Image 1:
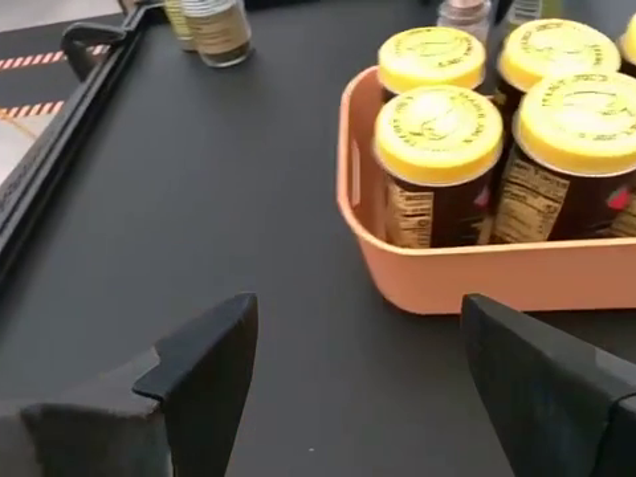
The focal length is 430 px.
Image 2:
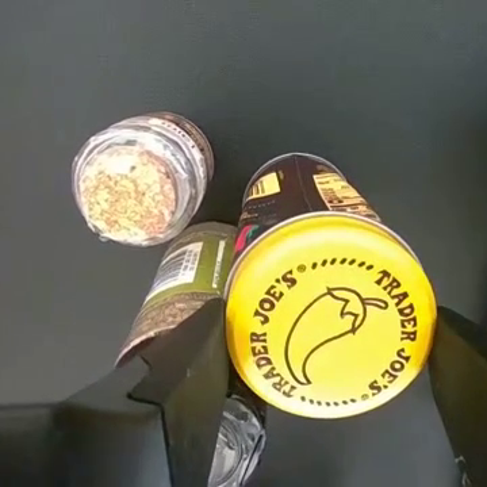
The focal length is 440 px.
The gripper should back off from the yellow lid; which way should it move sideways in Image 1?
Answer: left
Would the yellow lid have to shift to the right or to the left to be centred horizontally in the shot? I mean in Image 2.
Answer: left
